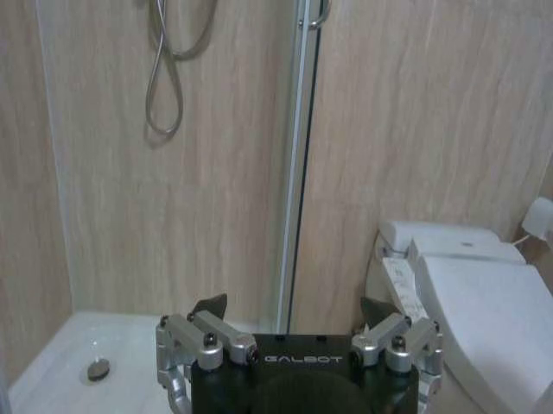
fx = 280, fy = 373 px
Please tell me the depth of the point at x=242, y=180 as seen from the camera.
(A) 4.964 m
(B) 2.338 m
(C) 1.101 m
C

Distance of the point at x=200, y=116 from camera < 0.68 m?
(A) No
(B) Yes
A

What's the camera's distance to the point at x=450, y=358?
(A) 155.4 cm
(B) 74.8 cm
B

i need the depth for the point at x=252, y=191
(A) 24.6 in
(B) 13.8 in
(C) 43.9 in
C

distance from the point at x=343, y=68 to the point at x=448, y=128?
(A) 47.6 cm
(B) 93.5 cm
A

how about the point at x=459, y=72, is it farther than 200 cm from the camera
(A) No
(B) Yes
A

